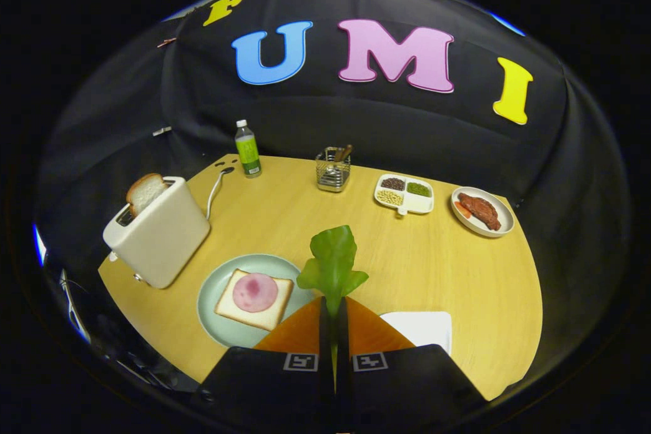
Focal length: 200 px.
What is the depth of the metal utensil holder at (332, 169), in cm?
56.4
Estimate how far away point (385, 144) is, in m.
0.65
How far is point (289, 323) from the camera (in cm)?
10.4
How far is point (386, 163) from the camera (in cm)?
69.5
